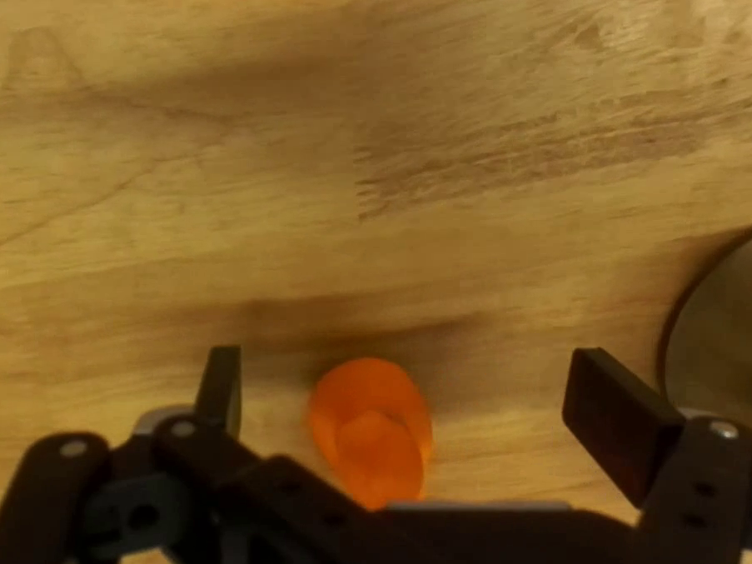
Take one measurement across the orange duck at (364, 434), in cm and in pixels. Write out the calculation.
Actual size ~ 3.7 cm
Endpoints: (314, 447), (431, 417)
Apparent size = sqrt((431 - 314)**2 + (447 - 417)**2) = 121 px
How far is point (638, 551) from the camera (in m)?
0.076
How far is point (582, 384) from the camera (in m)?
0.152
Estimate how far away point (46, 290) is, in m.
0.195
